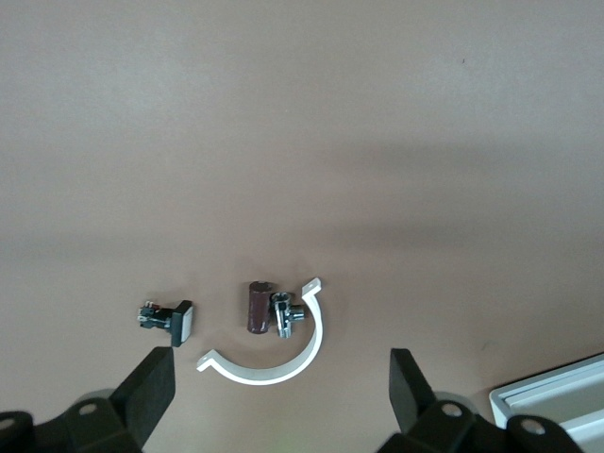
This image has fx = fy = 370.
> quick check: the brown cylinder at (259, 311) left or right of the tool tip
Left.
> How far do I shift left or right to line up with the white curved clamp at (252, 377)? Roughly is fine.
6 centimetres to the left.
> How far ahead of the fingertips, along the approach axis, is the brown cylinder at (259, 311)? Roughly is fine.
28 centimetres.
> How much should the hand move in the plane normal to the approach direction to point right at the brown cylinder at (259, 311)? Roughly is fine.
5 centimetres to the left, then 6 centimetres down.
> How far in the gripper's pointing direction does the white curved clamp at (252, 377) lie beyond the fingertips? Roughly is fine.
32 centimetres.
